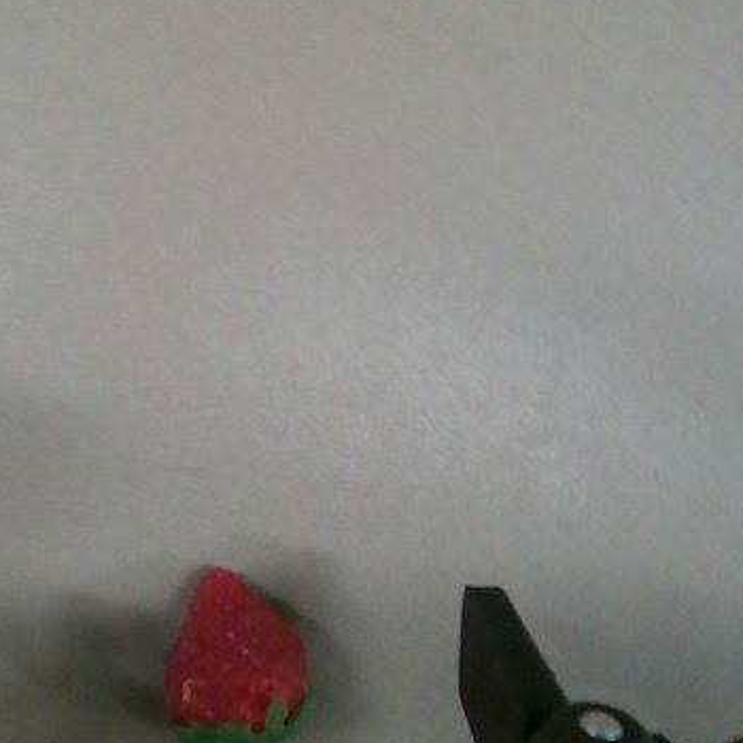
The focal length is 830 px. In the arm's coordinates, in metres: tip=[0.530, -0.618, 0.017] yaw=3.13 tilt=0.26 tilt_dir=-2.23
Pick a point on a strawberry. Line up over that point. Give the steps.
Strawberry: pixel (238, 661)
Going straight down, the gripper lands at: (216, 621)
Gap right in the picture: about 0.004 m
Gap up in the picture: about -0.007 m
Picture right, in the arm's axes = (cos(yaw), sin(yaw)) = (cos(3.13), sin(3.13)) = (-1.000, 0.012)
Picture up, in the arm's axes = (-sin(yaw), cos(yaw)) = (-0.012, -1.000)
Move = gap right * picture right + gap up * picture up = 0.004 * (-1.000, 0.012) + (-0.007) * (-0.012, -1.000) = (-0.004, 0.007) m
Target = tip + move = (0.530, -0.618) + (-0.004, 0.007) = (0.526, -0.611) m
Distance to move = sqrt((-0.004)^2 + 0.007^2) = 0.008 m
Lined up before moving (within 0.02 m)? 0.008 < 0.02, so yes
